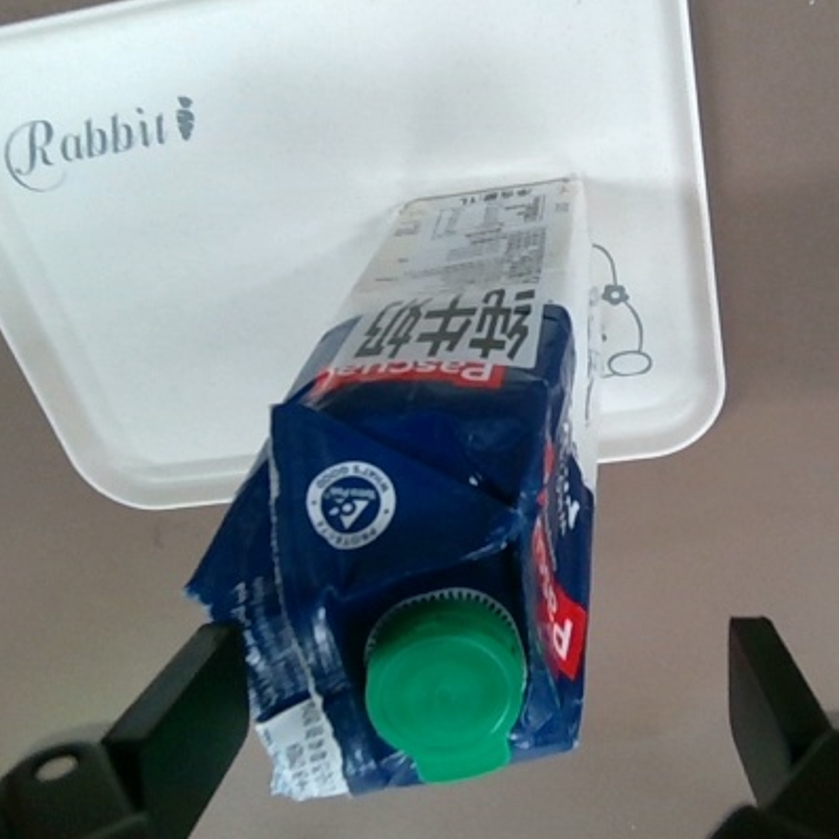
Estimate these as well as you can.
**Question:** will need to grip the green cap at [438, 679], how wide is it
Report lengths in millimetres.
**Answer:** 30 millimetres

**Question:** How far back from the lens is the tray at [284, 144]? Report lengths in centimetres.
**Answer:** Close to 31.8 centimetres.

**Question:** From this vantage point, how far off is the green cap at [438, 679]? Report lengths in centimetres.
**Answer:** About 15.3 centimetres.

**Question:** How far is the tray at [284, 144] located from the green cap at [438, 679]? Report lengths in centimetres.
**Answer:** 23.1 centimetres

